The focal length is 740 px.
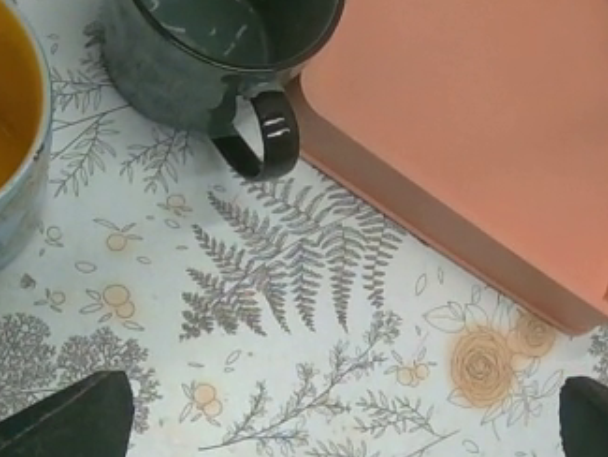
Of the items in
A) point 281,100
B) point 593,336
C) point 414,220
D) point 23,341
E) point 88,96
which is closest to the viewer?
point 281,100

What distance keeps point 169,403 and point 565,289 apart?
21.0 cm

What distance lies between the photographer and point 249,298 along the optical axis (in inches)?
13.92

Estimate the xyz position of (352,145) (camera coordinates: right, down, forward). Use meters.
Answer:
(0.024, -0.039, 0.352)

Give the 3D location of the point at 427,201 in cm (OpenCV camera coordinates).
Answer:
(6.2, -1.3, 36.5)

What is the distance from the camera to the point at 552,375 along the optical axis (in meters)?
0.406

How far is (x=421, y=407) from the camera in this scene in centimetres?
37.4

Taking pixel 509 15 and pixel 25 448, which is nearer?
pixel 25 448

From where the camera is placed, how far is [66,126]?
34.1 centimetres

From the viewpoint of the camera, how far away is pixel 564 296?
0.386 m

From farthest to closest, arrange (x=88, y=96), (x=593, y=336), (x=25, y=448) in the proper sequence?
(x=593, y=336), (x=88, y=96), (x=25, y=448)

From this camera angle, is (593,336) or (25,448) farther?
(593,336)

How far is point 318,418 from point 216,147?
5.44 inches

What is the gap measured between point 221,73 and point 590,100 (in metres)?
0.254

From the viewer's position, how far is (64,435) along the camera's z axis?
0.382 ft

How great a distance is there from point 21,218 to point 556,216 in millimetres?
287

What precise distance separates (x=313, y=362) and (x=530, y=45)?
223mm

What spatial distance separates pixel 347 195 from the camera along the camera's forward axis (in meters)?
0.383

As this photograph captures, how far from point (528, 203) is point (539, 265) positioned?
4.6cm

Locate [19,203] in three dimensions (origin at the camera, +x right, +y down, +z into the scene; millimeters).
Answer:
(-88, -7, 236)

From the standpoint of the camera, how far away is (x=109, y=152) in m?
0.345

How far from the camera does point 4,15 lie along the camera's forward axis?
231mm
